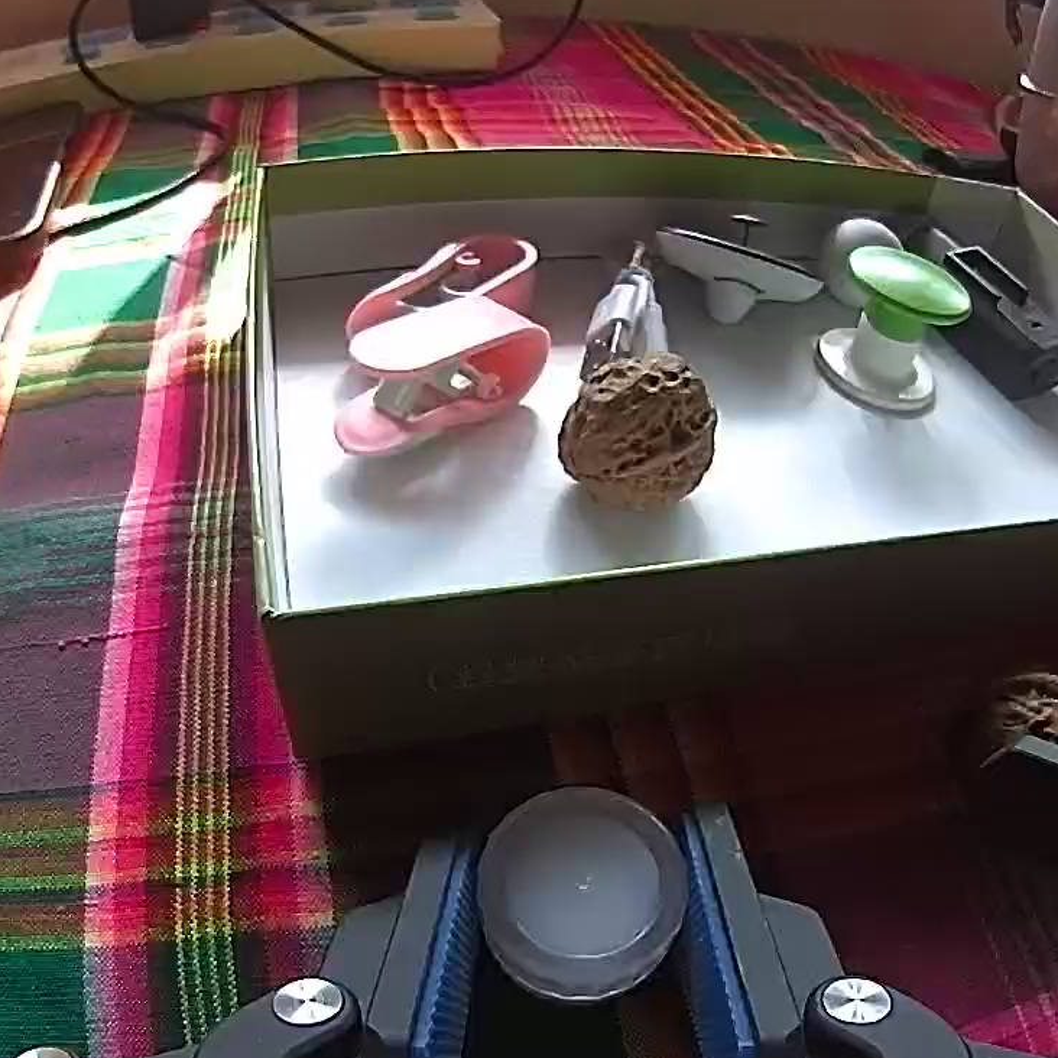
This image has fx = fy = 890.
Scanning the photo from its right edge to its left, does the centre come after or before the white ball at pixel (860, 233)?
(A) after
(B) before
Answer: A
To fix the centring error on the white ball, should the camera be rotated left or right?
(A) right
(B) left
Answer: A
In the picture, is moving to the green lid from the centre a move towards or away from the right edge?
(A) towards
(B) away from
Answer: A
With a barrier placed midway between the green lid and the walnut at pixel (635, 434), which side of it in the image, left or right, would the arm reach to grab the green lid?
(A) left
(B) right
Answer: B
